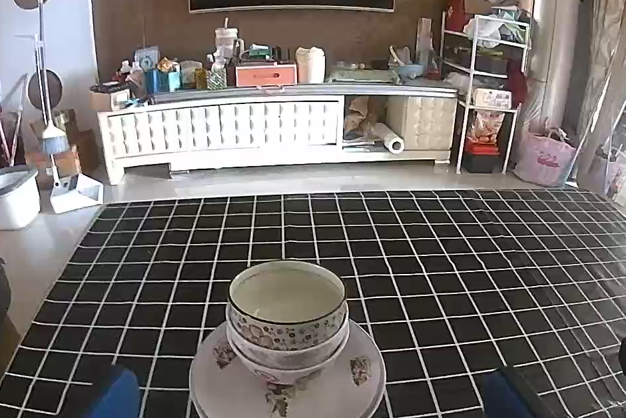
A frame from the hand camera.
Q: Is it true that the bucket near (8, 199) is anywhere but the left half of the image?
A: No
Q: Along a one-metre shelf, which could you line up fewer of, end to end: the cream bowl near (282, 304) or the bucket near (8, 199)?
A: The bucket
